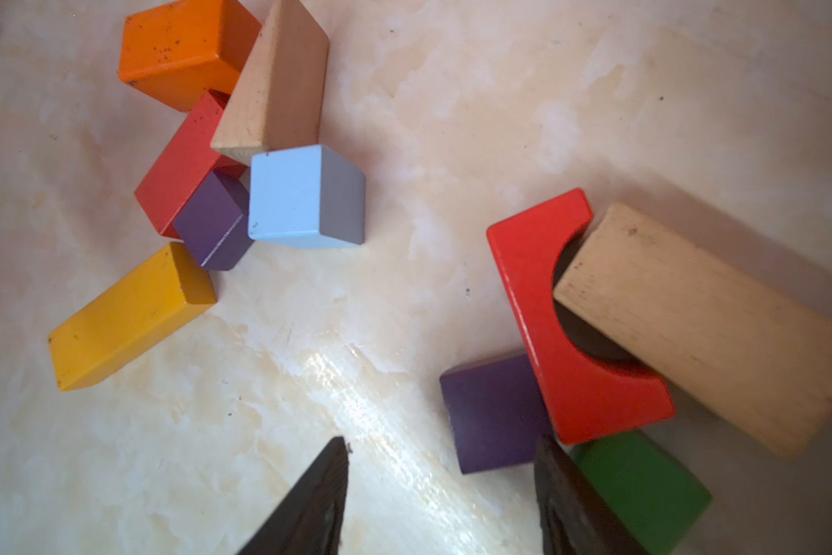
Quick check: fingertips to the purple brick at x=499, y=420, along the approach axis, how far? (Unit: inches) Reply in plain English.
0.3 inches.
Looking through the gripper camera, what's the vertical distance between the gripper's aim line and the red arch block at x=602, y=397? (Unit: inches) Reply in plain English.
Shift 0.9 inches up to line up.
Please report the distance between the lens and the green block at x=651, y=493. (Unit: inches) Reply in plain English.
3.6 inches.
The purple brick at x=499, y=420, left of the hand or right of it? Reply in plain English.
Right, judging by the image.
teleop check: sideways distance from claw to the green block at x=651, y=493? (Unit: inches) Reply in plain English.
Roughly 2.3 inches right.
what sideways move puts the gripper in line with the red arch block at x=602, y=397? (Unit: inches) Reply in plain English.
Best guess: 1.6 inches right.
